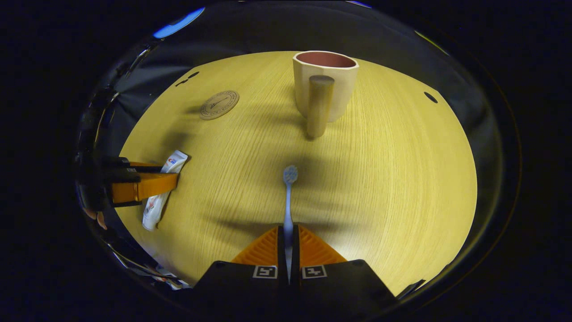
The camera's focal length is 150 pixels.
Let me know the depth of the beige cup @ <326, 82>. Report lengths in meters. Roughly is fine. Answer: approximately 0.09 m
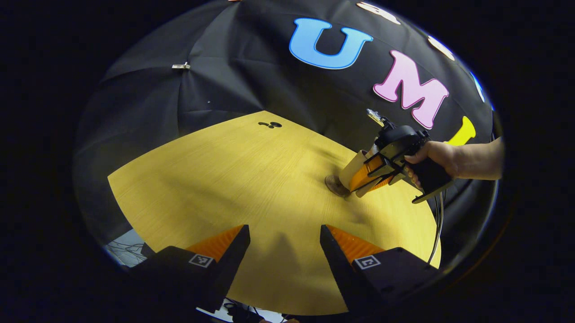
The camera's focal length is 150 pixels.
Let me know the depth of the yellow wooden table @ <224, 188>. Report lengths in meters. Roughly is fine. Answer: approximately 0.25 m
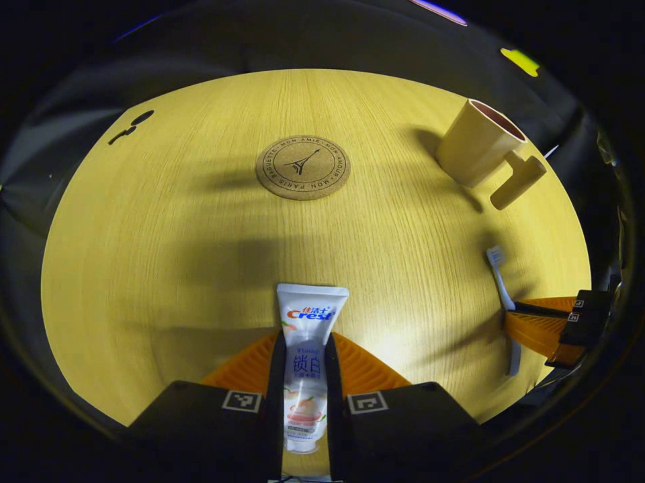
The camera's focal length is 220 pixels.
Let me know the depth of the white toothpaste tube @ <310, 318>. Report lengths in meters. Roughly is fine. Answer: approximately 0.13 m
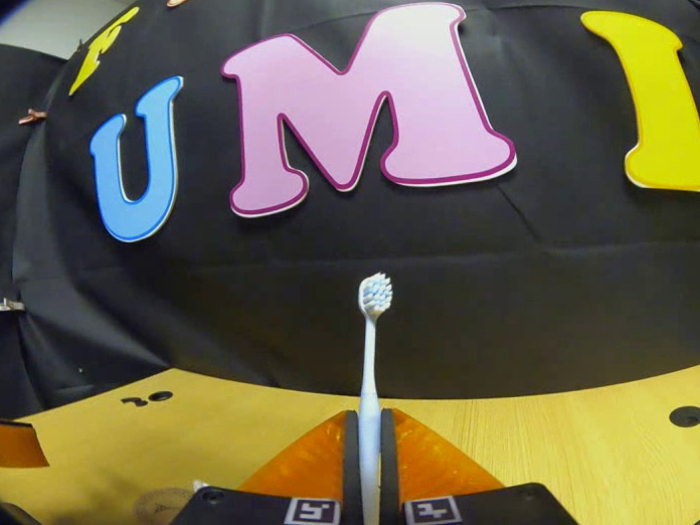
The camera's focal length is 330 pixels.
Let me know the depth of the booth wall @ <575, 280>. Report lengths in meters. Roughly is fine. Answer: approximately 0.30 m
